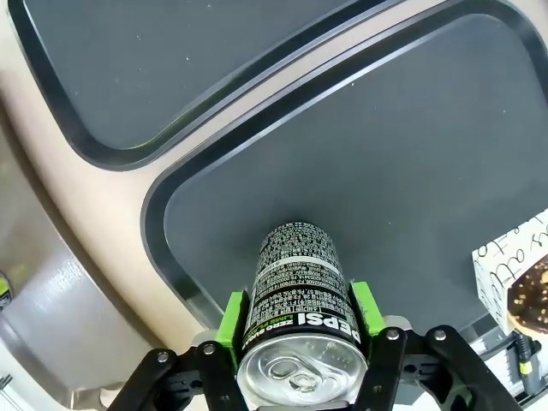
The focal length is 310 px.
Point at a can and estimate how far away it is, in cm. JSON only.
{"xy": [303, 359], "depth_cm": 9.8}
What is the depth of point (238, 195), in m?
0.21
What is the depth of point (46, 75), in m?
0.18
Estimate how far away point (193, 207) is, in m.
0.21
